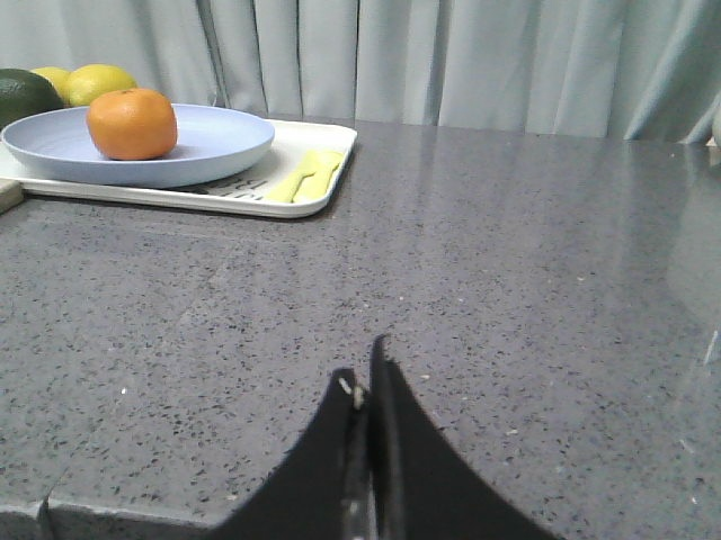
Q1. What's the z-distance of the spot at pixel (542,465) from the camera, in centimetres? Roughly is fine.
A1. 21

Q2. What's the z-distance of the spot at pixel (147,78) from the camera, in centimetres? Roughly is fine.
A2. 76

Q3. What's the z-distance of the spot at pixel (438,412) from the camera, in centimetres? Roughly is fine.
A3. 23

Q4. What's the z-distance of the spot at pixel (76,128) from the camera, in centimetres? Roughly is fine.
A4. 54

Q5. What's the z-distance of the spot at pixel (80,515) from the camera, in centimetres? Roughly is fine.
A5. 19

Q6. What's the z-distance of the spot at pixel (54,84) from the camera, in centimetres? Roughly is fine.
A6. 59

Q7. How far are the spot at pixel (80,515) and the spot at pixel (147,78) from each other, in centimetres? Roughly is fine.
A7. 69

